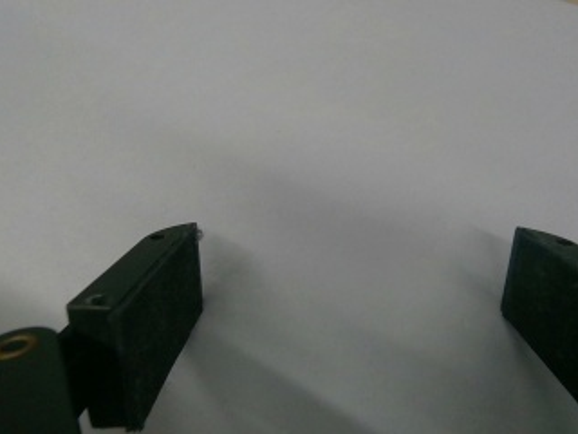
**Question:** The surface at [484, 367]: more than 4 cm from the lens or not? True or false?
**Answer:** true

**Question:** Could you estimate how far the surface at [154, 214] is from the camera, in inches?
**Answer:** That's 4.6 in.

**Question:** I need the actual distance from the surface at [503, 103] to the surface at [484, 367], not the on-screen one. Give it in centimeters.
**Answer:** It's about 9.3 cm.

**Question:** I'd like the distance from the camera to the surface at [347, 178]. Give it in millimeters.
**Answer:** It's about 121 mm away.

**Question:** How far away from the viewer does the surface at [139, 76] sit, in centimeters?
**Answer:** The depth is 14.7 cm.

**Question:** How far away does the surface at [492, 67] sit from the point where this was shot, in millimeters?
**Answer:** I'd estimate 145 mm.

